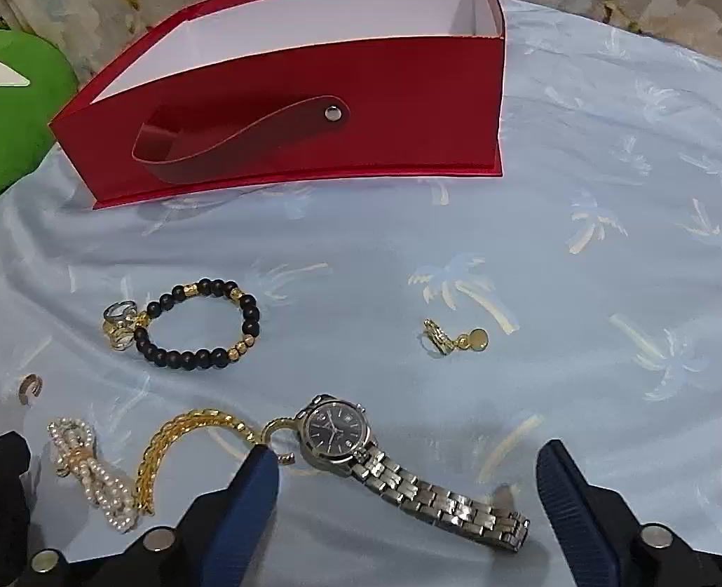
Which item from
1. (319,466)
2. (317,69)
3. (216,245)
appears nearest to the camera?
(319,466)

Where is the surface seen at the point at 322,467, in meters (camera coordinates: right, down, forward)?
(-0.015, 0.061, 0.145)

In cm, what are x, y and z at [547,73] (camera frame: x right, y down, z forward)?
(16.1, -20.4, 33.2)

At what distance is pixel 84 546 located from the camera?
0.425 ft

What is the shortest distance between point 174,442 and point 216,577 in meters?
0.104

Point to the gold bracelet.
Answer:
(173,433)

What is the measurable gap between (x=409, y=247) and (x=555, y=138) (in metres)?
0.159

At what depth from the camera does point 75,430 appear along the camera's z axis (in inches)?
6.38

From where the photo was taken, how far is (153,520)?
137 mm

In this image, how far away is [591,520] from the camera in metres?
0.070

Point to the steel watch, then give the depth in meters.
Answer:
(393, 466), 0.139 meters

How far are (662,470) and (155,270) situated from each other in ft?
0.889

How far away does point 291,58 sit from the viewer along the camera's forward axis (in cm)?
21.0

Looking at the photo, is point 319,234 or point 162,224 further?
point 162,224

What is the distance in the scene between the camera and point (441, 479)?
0.445 ft

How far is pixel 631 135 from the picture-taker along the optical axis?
28.4 cm

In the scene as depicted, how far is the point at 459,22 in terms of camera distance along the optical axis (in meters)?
0.378

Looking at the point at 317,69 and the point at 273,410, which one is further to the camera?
the point at 317,69

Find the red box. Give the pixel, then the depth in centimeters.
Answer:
(295, 102), 23.3 centimeters

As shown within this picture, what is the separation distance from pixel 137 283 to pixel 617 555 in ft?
0.837
